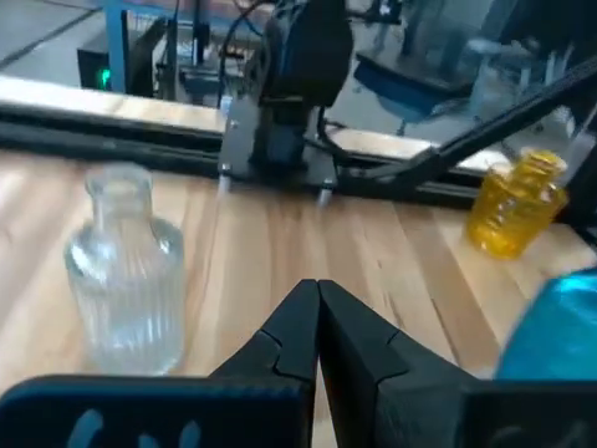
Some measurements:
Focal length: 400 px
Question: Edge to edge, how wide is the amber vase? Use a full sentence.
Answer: To fit around the amber vase, the fingers should spread 7.3 centimetres.

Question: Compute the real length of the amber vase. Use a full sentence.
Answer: The overall length of the amber vase works out to 11.1 centimetres.

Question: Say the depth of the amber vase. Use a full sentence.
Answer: The distance between the camera and the amber vase comes out to 37.0 centimetres.

